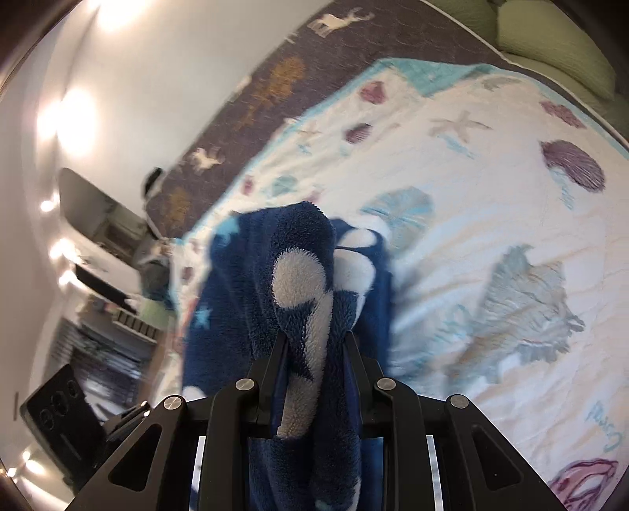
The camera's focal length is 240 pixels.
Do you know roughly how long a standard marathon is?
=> A standard marathon is about 42.2 kilometres long.
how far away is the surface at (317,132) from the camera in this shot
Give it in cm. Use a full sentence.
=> The estimated depth of the surface at (317,132) from the camera is 63.5 centimeters.
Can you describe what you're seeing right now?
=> My black gripper is holding a fuzzy dark blue cloth with white patches over a white bedspread printed with shells and sea creatures, with a brown horse-patterned cover and a brightly lit room beyond.
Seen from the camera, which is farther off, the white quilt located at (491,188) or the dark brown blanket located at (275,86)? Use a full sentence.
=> Comparing the white quilt located at (491,188) with the dark brown blanket located at (275,86), the object at greater depth is the dark brown blanket.
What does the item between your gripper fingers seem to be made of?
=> It seems to be made of a soft, fuzzy fleece or plush fabric.
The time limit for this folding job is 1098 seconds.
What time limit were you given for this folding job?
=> I was given a time limit of 1098 seconds.
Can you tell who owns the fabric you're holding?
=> No, I can't tell who owns it from the photo.
